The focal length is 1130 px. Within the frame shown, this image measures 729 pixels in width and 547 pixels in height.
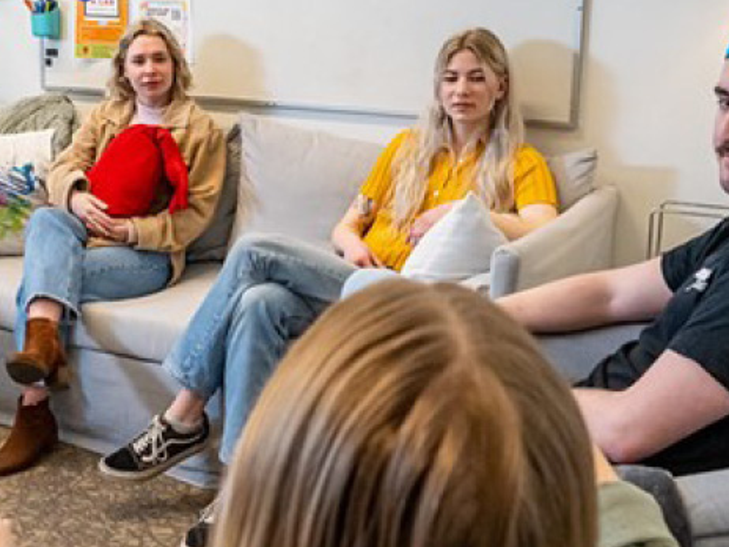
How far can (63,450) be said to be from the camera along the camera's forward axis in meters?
2.98

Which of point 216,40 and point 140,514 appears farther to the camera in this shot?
point 216,40

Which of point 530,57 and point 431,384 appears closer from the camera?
point 431,384

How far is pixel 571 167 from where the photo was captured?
299 cm

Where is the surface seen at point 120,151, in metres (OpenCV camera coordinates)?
(-0.68, -0.34, 3.12)

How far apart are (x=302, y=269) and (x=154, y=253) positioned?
0.69m

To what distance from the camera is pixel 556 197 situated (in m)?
2.97

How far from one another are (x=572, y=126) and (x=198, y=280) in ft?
3.63

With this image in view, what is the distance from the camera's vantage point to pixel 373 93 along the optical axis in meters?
3.31

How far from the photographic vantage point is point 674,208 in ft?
9.94

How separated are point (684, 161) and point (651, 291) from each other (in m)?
1.04

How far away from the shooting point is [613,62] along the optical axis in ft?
9.86

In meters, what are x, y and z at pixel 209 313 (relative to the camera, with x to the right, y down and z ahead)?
(-0.35, 0.09, 2.57)

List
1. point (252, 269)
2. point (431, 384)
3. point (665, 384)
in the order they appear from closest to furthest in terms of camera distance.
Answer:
point (431, 384)
point (665, 384)
point (252, 269)

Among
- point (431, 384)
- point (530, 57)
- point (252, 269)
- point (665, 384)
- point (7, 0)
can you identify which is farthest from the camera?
point (7, 0)

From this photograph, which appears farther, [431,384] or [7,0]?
[7,0]

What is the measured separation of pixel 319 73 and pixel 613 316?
5.13 ft

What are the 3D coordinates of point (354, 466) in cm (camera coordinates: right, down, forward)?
(-1, 11, 64)

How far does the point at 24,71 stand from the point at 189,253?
1.11 metres

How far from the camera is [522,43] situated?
3072 millimetres

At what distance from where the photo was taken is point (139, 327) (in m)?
2.82

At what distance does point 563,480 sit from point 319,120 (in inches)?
110

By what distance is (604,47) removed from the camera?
118 inches
